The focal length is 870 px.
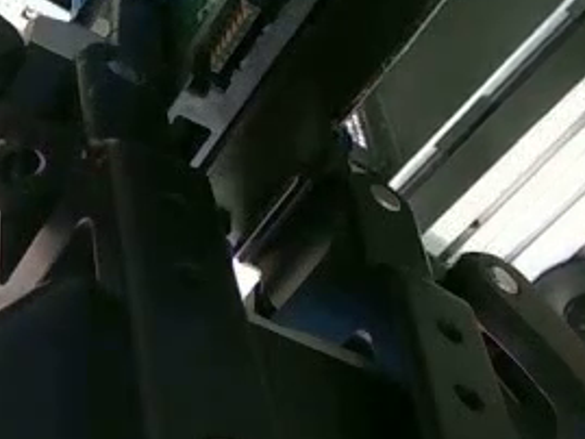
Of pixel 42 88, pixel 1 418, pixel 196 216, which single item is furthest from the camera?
pixel 42 88

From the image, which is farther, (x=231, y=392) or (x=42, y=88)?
(x=42, y=88)

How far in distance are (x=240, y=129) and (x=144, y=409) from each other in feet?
0.229

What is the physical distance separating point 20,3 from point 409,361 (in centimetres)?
26.5

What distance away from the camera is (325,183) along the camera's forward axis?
132 mm

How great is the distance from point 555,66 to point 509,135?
3.4 cm

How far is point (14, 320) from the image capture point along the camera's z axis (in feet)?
0.248

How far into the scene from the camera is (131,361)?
0.072 m

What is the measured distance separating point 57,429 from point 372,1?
0.248 ft

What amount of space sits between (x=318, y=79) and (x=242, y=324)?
55 mm

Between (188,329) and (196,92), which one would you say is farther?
(196,92)

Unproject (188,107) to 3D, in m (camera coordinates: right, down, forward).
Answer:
(-0.016, -0.017, 0.130)

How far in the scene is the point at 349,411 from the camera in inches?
3.49

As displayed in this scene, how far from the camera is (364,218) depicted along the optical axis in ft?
0.405

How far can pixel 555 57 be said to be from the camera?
0.349 meters

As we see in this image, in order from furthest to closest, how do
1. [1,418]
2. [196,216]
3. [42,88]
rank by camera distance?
[42,88]
[196,216]
[1,418]

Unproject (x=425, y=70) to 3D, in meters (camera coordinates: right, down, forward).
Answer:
(0.063, -0.072, 0.427)

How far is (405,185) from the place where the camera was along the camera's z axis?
388 millimetres

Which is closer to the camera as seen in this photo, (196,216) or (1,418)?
(1,418)

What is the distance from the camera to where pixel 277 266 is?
134mm

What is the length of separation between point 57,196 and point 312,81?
0.140 feet

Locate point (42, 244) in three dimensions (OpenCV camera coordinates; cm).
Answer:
(-2.9, 0.3, 10.0)

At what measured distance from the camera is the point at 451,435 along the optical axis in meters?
0.085
